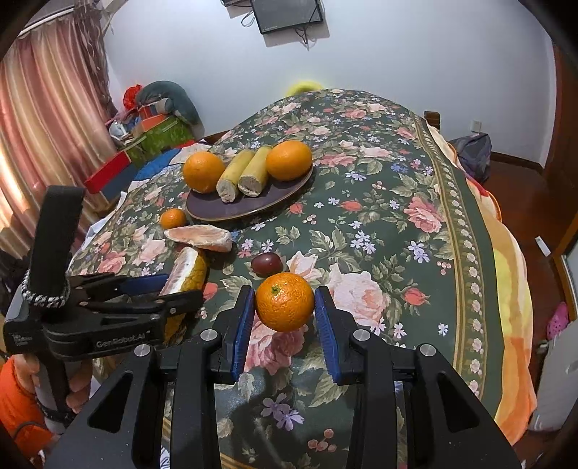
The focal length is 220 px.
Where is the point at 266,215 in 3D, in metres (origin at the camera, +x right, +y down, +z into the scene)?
(-0.019, -0.028, 0.266)

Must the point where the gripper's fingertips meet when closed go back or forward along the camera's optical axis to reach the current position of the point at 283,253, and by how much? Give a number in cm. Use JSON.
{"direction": "forward", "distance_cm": 8.2}

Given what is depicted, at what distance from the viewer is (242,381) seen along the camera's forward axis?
12.7cm

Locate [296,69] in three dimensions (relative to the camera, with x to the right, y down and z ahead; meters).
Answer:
(0.092, -1.088, 1.131)

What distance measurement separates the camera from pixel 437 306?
149mm

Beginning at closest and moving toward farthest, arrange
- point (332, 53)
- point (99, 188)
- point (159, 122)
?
point (99, 188) → point (332, 53) → point (159, 122)

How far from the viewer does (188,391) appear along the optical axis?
0.156 ft

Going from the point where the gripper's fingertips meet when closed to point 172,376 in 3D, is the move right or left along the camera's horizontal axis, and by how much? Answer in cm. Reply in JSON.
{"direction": "left", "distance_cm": 3.9}

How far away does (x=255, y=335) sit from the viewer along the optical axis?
0.16m

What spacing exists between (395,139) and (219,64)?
4.840ft

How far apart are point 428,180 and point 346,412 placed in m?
0.29

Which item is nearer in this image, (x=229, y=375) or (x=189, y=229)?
(x=229, y=375)

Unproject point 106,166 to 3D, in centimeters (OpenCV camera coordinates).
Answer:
(-91.8, -38.2, 84.9)

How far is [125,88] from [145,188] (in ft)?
6.34

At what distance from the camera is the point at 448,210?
0.714ft

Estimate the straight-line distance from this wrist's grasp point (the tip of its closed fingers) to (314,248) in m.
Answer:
0.09

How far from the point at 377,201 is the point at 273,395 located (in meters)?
0.22

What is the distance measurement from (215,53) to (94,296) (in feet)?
5.53

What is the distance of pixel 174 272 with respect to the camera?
0.20 meters

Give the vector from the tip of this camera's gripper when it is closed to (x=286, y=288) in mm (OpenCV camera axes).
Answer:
(1, -12, -18)

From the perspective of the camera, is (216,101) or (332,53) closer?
(332,53)

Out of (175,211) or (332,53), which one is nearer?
(175,211)

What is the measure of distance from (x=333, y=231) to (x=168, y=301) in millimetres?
163

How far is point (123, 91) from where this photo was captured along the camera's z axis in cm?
137.4

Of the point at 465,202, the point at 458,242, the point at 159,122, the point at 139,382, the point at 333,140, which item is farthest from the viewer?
the point at 159,122

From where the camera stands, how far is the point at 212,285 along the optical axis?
201mm

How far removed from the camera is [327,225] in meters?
0.22
